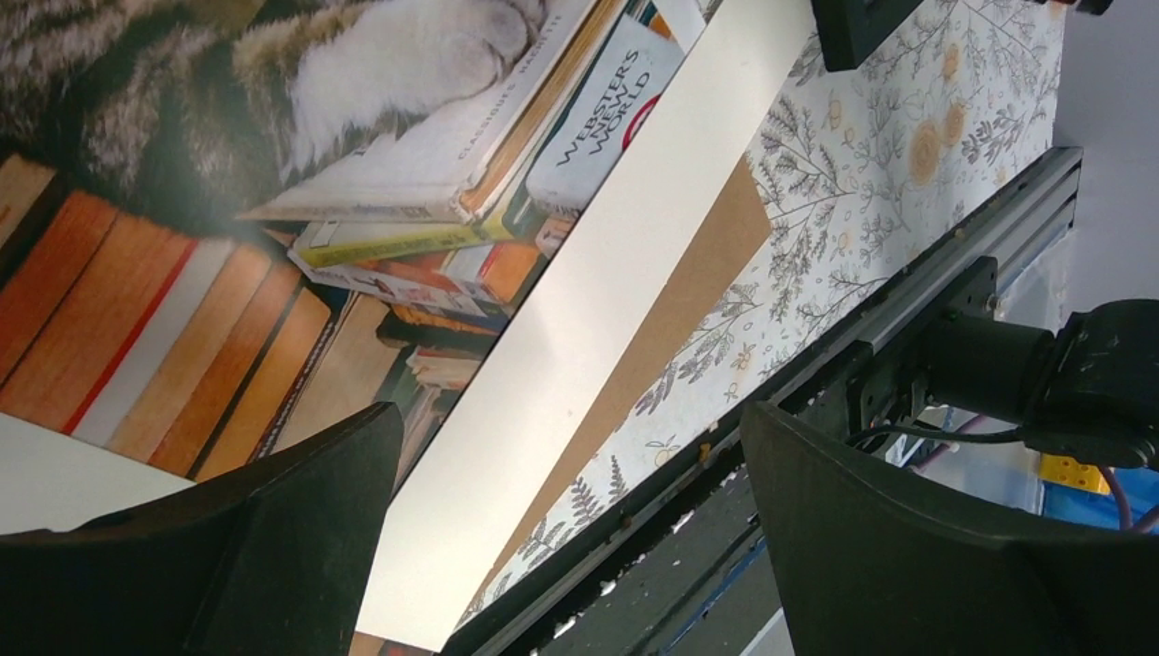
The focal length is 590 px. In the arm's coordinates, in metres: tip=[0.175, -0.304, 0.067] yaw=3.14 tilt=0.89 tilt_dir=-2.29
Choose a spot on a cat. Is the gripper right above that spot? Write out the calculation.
Cat: pixel (186, 115)
Going straight down, the gripper lands at: (470, 361)
Gap right in the picture ≈ -0.069 m
Gap up in the picture ≈ 0.071 m
Picture right, in the arm's axes = (cos(yaw), sin(yaw)) = (cos(3.14), sin(3.14)) = (-1.000, 0.002)
Picture up, in the arm's axes = (-sin(yaw), cos(yaw)) = (-0.002, -1.000)
Move = gap right × picture right + gap up × picture up = -0.069 × (-1.000, 0.002) + 0.071 × (-0.002, -1.000) = (0.069, -0.071) m
New position = tip + move = (0.175, -0.304) + (0.069, -0.071) = (0.244, -0.375) m
Distance to move = √(0.069² + (-0.071)²) = 0.099 m
Lined up (within 0.02 m)? 0.099 ≥ 0.02, so no
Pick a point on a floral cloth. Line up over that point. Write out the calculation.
Floral cloth: pixel (891, 142)
Going straight down, the gripper lands at: (470, 361)
Gap right in the picture ≈ 0.266 m
Gap up in the picture ≈ 0.080 m
Picture right, in the arm's axes = (cos(yaw), sin(yaw)) = (cos(3.14), sin(3.14)) = (-1.000, 0.002)
Picture up, in the arm's axes = (-sin(yaw), cos(yaw)) = (-0.002, -1.000)
Move = gap right × picture right + gap up × picture up = 0.266 × (-1.000, 0.002) + 0.080 × (-0.002, -1.000) = (-0.266, -0.079) m
New position = tip + move = (0.175, -0.304) + (-0.266, -0.079) = (-0.091, -0.383) m
Distance to move = √((-0.266)² + (-0.079)²) = 0.277 m
Lined up before moving (within 0.02 m)? 0.277 ≥ 0.02, so no
